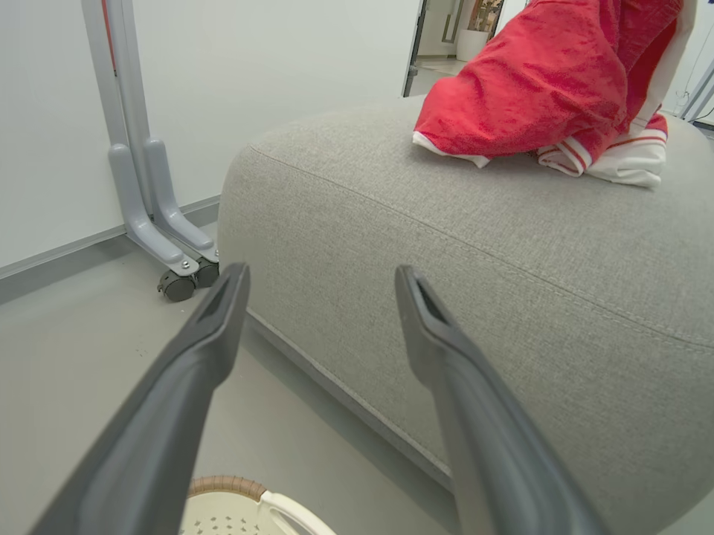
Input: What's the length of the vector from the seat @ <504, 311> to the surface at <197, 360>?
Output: approx. 25.7cm
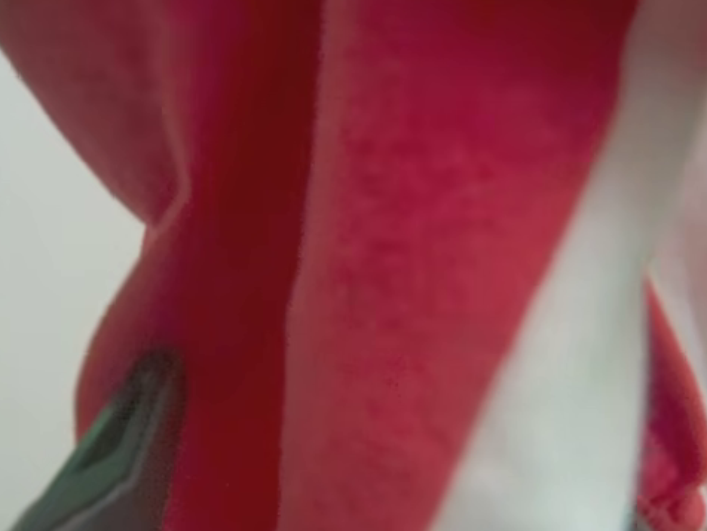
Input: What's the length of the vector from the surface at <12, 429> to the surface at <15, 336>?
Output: approx. 9.5cm
